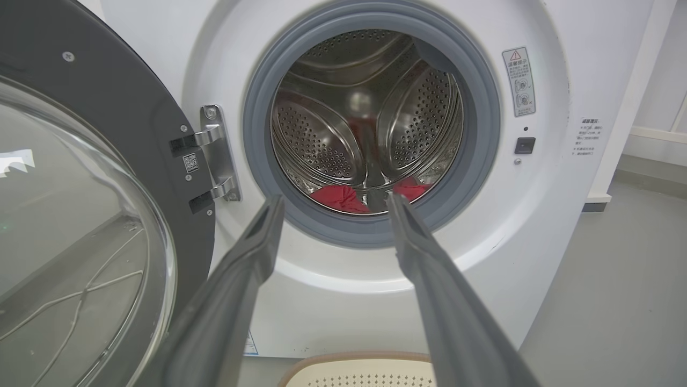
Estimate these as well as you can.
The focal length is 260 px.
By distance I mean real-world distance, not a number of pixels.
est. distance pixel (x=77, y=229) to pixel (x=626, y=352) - 96.9 centimetres.
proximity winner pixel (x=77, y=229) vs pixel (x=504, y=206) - Pixel (x=77, y=229).
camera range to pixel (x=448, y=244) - 42.7 centimetres.
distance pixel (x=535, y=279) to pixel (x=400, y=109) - 49.1 centimetres.
